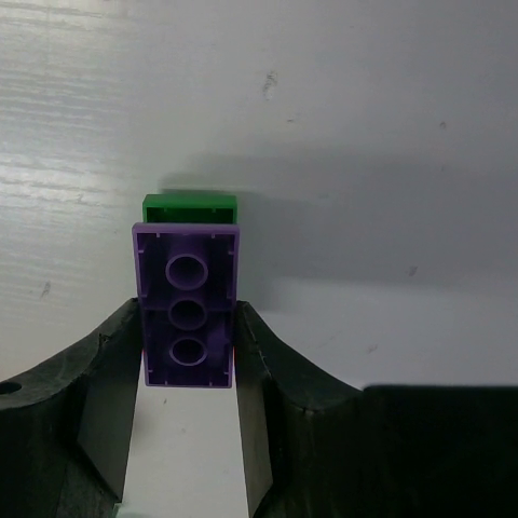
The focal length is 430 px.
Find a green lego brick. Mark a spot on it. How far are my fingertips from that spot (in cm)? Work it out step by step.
Where the fingertips would meet: at (187, 309), depth ~ 14.9 cm
Green lego brick: at (171, 207), depth ~ 14.0 cm
Ahead = object depth - fingertip depth = 14.0 - 14.9 = -0.9 cm
Right of the fingertips ~ -0.5 cm
Down from the fingertips ~ -3.5 cm
Straight-line distance = sqrt(ahead**2 + right**2 + down**2) = sqrt((-0.9)**2 + (-0.5)**2 + (-3.5)**2) = 3.6 cm
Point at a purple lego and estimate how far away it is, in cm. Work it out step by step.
Pixel: (186, 261)
Edge pixels: (140, 305), (234, 305)
Apparent size = 234 - 140 = 94 px
Actual size ~ 3.1 cm
Depth = focal length * actual size / apparent size = 430 * 3.1 / 94 = 14.2 cm
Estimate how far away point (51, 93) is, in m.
0.14
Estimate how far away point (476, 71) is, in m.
0.13
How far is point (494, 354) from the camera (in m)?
0.18
